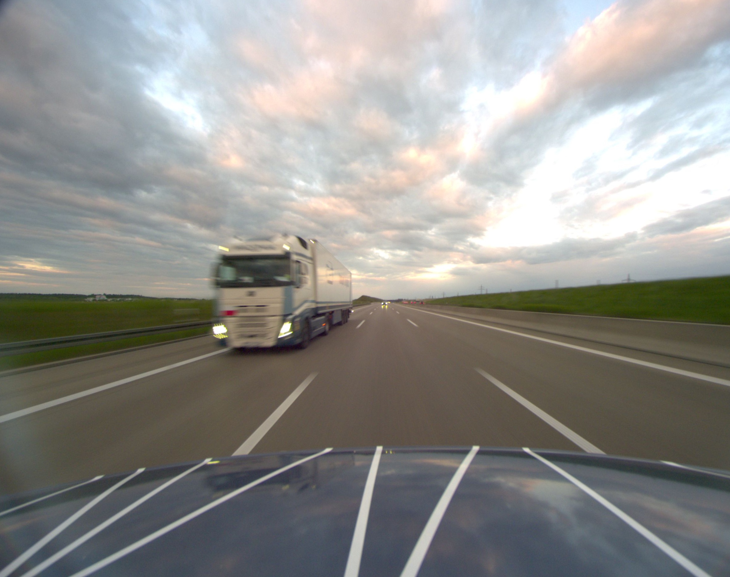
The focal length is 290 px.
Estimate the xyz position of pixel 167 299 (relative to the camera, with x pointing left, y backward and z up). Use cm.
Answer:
(1170, -1768, -70)

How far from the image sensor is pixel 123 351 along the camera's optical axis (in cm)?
1046

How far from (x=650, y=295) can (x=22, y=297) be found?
167 ft

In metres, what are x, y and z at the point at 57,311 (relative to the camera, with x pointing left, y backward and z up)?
(11.82, -11.65, -0.92)

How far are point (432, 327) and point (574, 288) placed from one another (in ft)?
151

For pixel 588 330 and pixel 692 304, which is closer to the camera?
pixel 588 330

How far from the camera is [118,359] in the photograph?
945 centimetres

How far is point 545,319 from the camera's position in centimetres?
1184

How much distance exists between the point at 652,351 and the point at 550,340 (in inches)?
149

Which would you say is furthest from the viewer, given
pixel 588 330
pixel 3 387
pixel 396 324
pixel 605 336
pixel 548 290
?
pixel 548 290

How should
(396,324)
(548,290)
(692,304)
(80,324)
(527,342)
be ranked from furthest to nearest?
(548,290)
(692,304)
(396,324)
(80,324)
(527,342)

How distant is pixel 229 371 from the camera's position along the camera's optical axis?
729 centimetres

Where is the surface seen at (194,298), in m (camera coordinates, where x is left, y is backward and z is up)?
(11.24, -19.58, -0.69)

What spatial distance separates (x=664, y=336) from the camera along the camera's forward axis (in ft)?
21.6

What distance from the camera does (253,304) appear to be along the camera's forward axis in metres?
8.57

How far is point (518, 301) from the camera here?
61.7 m

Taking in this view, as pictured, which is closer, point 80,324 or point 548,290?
point 80,324

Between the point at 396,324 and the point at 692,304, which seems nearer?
the point at 396,324

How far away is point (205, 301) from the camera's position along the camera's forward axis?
2103 cm

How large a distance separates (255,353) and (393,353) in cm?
409

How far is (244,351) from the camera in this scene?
8405 mm

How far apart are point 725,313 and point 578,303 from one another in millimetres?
19530

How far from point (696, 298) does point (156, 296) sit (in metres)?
45.5
